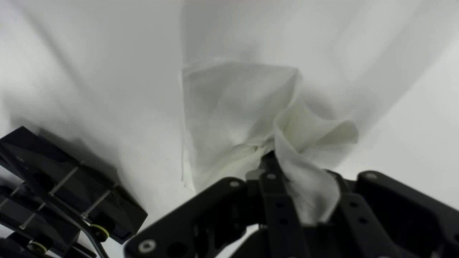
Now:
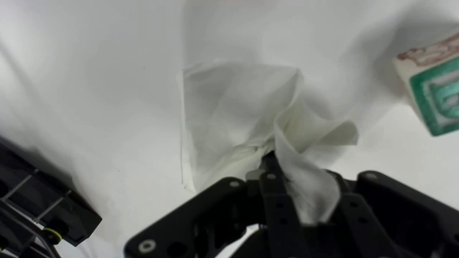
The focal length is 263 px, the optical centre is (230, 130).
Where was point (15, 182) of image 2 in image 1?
[61, 176]
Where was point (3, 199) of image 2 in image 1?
[51, 193]
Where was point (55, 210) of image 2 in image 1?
[101, 204]
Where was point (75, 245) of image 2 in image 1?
[121, 243]
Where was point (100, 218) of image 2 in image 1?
[146, 214]
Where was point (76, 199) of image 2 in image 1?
[121, 193]
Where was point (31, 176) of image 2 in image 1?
[78, 168]
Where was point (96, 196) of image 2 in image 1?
[141, 190]
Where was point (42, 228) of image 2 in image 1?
[89, 224]
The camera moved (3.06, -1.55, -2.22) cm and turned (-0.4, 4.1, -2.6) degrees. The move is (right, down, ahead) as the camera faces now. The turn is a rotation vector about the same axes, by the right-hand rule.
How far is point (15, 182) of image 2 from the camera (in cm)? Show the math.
In image 1: (61, 176)
Lens distortion: small
With the camera's turn undone = (61, 176) rotated by (0.4, -4.1, 2.6) degrees = (31, 168)
Disparity in x = 31 - 15 = 16 px
Pixels from centre = 31 - 230 = -199 px
Depth = (focal length * move right - pixels from centre * move ahead) / disparity = (263 * 3.06 - (-199) * (-2.22)) / 16 = (804.78 - 441.78) / 16 = 363 / 16 = 22.7 cm
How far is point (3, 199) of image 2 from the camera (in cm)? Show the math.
In image 1: (51, 193)
Lens distortion: small
With the camera's turn undone = (51, 193) rotated by (0.4, -4.1, 2.6) degrees = (19, 185)
Disparity in x = 19 - 3 = 16 px
Pixels from centre = 19 - 230 = -211 px
Depth = (focal length * move right - pixels from centre * move ahead) / disparity = (263 * 3.06 - (-211) * (-2.22)) / 16 = (804.78 - 468.42) / 16 = 336.36 / 16 = 21.0 cm
